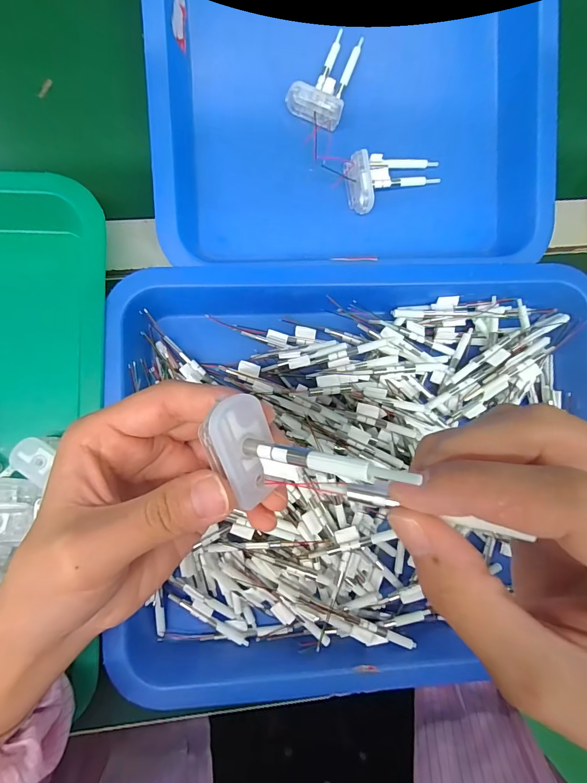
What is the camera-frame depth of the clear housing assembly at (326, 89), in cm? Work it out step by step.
Opposite edges: (341, 28), (310, 123)
True span across the view ≈ 6.7 cm
Span in the image = √((341 − 310)² + (123 − 28)²) = 100 px
Focal length ≈ 390 px
Depth = focal length × true span ÷ span in the image = 390 × 6.7 ÷ 100 = 26.1 cm
